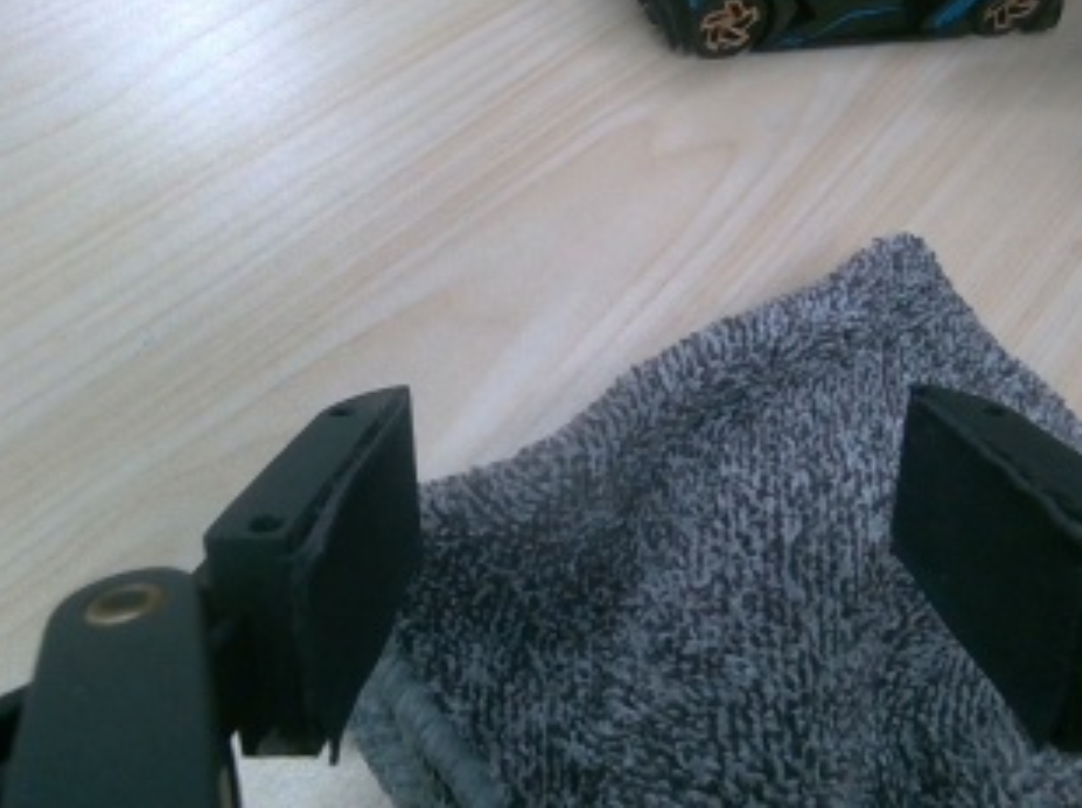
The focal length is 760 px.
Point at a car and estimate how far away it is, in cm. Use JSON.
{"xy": [726, 12], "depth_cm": 20.8}
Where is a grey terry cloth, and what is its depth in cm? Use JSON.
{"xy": [674, 645], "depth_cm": 11.5}
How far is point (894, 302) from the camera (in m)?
0.15
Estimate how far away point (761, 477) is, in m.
0.13
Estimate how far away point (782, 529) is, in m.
0.12
